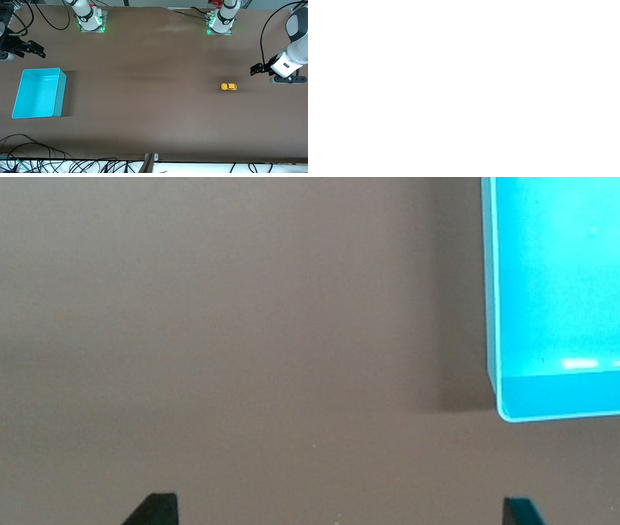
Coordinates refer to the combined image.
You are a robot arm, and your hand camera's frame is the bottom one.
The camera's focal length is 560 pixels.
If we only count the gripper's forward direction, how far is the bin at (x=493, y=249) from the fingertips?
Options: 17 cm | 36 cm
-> 36 cm
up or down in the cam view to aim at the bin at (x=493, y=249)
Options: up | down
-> up
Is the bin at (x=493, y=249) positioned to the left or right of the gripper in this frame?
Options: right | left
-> right
